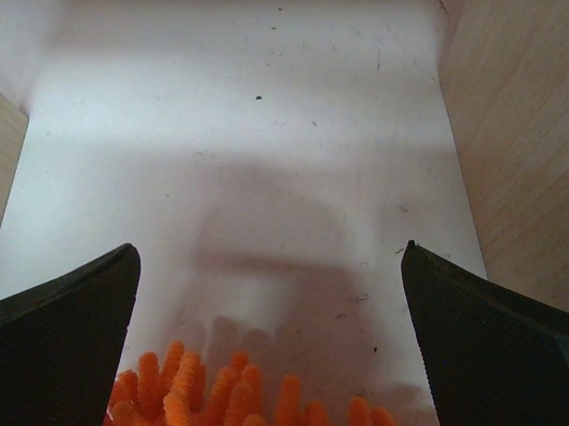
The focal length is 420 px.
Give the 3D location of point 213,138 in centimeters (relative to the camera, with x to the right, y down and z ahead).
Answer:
(-3.8, -4.0, 22.7)

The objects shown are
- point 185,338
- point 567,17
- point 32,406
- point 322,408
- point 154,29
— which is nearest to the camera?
point 32,406

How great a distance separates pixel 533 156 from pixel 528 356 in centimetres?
8.8

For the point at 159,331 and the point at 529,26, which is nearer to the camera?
the point at 529,26

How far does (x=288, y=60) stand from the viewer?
0.244 meters

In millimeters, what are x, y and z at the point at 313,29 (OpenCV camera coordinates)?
(17, -111, 252)

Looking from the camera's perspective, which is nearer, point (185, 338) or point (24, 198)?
point (185, 338)

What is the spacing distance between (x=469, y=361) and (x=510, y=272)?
80 millimetres

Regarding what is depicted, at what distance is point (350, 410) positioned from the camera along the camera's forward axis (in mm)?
145

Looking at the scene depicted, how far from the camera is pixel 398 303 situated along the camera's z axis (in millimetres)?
184

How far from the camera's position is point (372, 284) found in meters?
0.188

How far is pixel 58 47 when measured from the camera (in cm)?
26.8

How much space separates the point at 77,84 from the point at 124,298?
0.176 m

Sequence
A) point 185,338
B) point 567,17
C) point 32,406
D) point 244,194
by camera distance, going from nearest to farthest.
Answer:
point 32,406 < point 567,17 < point 185,338 < point 244,194

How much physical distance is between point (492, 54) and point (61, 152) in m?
0.221

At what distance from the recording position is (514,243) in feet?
0.523

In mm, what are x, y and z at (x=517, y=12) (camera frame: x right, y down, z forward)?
(80, -69, 143)

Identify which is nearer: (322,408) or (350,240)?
(322,408)

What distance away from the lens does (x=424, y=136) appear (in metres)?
0.215

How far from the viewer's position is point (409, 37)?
9.55 inches

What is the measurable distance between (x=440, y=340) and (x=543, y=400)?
0.143ft

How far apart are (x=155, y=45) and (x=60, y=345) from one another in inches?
8.49

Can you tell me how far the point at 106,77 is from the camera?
0.828 ft
